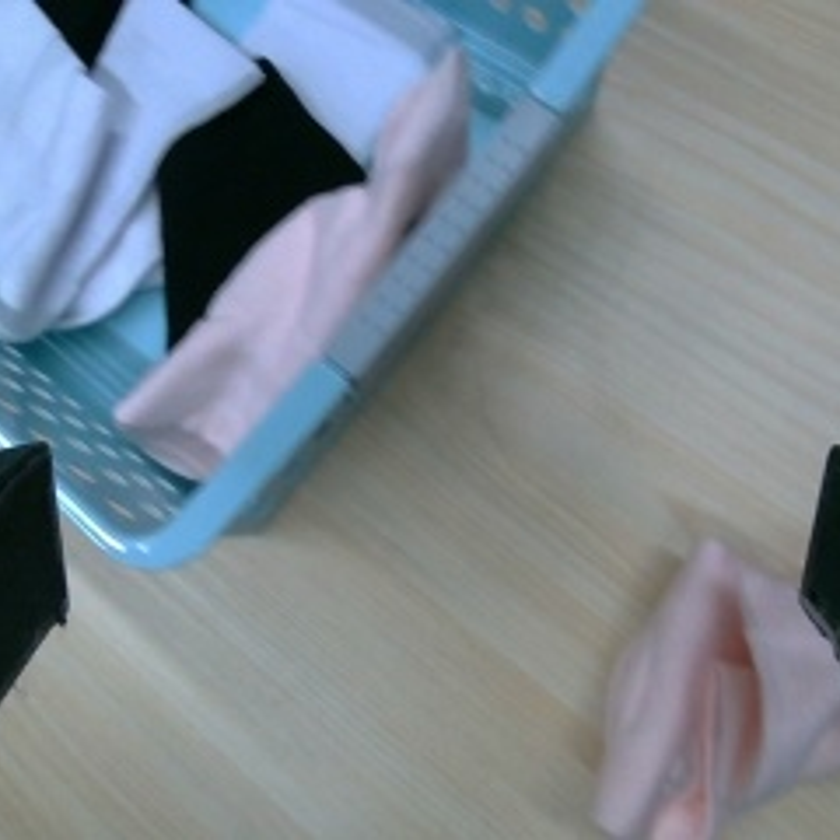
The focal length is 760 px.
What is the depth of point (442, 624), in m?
0.238
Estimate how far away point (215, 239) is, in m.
0.250
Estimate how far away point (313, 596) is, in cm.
24.7
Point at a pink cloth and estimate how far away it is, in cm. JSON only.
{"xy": [208, 393], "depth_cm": 23.0}
